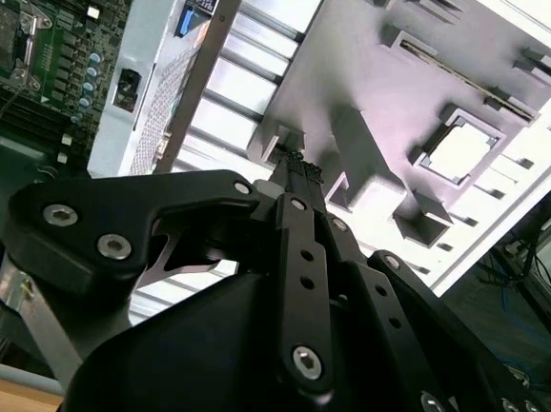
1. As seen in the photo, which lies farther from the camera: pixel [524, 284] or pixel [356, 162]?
Pixel [524, 284] lies farther out.
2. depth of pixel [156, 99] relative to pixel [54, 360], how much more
That's about 14.2 cm.
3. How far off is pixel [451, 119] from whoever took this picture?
Its depth is about 33.7 cm.
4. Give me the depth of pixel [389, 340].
Roughly 7.7 cm from the viewpoint.
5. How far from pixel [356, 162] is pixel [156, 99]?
Just about 14.0 cm.
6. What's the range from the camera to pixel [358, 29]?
31.0 cm or so.
